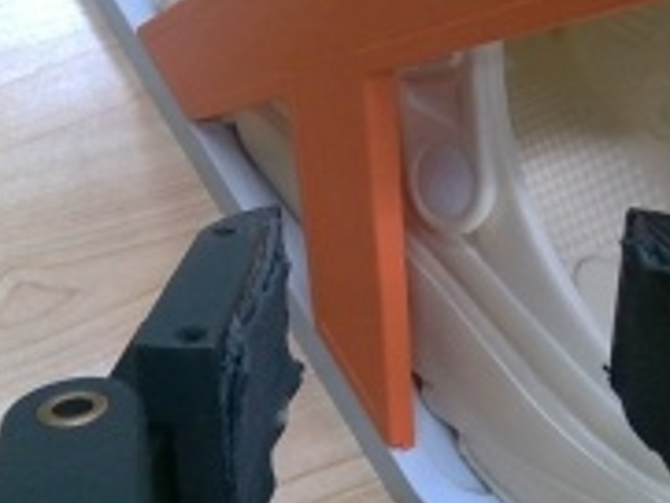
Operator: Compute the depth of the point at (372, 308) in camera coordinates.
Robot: 17.7 centimetres
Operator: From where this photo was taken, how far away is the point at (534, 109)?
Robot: 22.8 centimetres
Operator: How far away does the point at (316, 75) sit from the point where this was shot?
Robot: 16.6 centimetres
